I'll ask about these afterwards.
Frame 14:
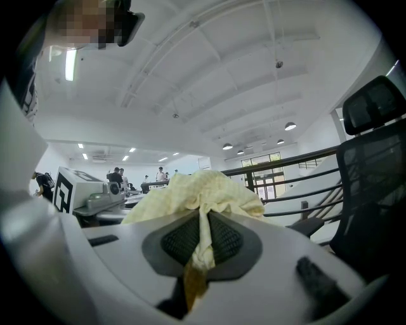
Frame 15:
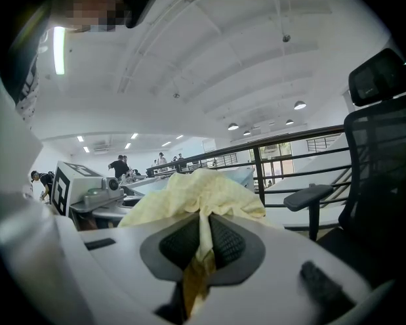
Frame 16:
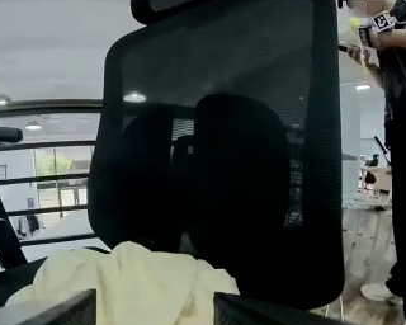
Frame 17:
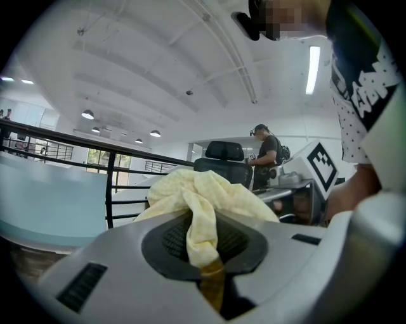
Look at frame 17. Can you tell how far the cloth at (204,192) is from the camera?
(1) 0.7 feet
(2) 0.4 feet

2

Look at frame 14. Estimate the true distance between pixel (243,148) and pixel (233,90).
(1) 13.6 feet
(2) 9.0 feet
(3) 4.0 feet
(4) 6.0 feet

1

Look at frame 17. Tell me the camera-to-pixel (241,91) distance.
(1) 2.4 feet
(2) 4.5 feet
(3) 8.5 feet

3

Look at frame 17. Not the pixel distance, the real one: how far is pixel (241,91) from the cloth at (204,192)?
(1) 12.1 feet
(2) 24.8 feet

1

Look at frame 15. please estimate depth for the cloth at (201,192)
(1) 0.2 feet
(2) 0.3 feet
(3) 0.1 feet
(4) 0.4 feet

4

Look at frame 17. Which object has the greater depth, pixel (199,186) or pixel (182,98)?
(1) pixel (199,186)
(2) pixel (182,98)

2

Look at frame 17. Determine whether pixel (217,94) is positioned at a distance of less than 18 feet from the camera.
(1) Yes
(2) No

1

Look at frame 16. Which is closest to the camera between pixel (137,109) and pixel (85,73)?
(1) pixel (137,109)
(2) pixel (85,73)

1

